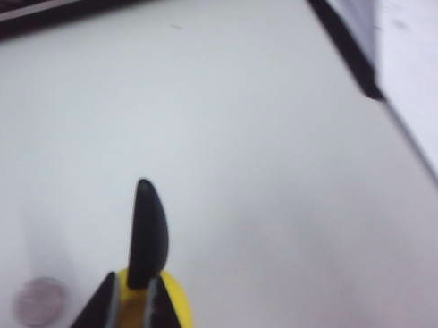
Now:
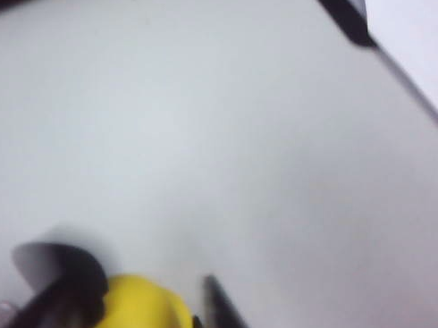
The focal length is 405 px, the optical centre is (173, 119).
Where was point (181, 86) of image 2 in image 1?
[211, 110]
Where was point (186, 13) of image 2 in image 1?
[220, 47]
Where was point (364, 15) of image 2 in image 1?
[375, 68]
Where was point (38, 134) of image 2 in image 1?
[87, 136]
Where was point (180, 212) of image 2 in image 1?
[200, 218]
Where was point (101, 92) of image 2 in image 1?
[142, 107]
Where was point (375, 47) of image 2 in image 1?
[383, 99]
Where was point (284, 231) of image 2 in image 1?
[287, 246]
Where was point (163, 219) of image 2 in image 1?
[186, 222]
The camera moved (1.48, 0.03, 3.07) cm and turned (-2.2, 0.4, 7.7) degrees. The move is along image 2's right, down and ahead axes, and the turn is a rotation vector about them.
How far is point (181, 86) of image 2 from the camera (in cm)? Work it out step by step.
Match in image 1: (211, 110)
Lens distortion: small
Corrected for the turn = (211, 110) rotated by (2.2, -0.4, -7.7) degrees = (206, 90)
Parallax in x = 206 - 181 = 25 px
Pixels from centre = 206 - 173 = 33 px
Depth = (focal length · move right - pixels from centre · move ahead) / parallax = (405 · 1.48 - 33 · 3.07) / 25 = (599.4 - 101.31) / 25 = 498.09 / 25 = 19.9 cm
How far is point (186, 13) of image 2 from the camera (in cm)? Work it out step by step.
Match in image 1: (220, 47)
Lens distortion: small
Corrected for the turn = (220, 47) rotated by (2.2, -0.4, -7.7) degrees = (206, 25)
Parallax in x = 206 - 186 = 20 px
Pixels from centre = 206 - 173 = 33 px
Depth = (focal length · move right - pixels from centre · move ahead) / parallax = (405 · 1.48 - 33 · 3.07) / 20 = (599.4 - 101.31) / 20 = 498.09 / 20 = 24.9 cm
